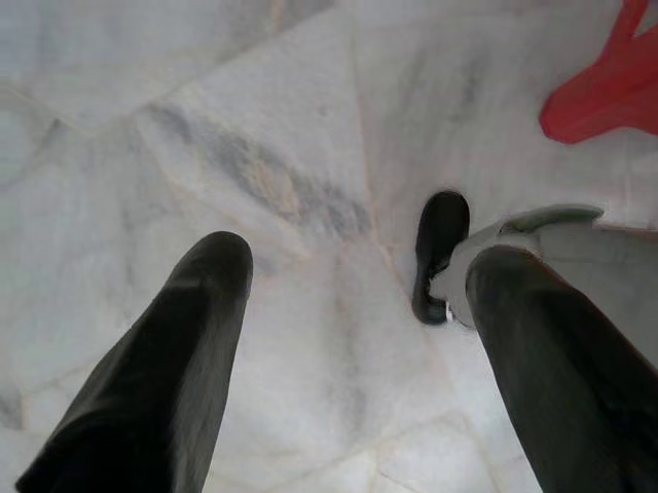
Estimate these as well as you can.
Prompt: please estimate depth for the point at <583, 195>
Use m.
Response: 0.612 m

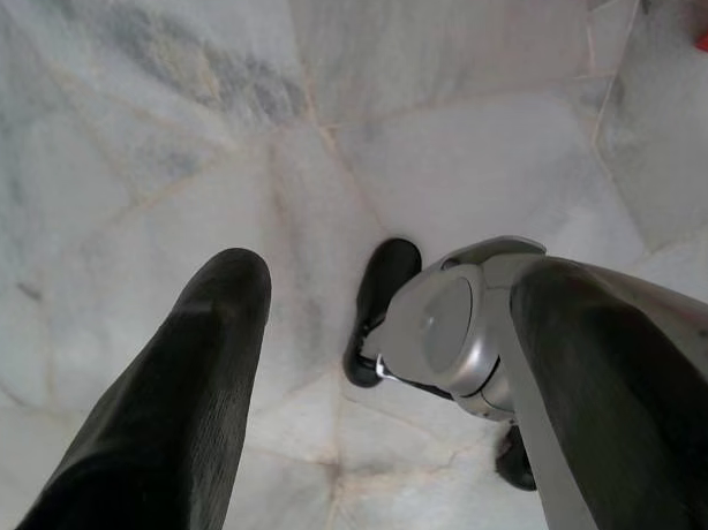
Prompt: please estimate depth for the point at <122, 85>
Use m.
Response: 0.583 m

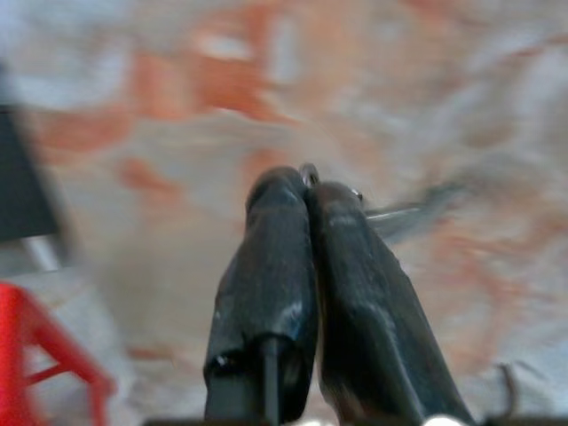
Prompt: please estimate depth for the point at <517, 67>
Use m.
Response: 0.296 m

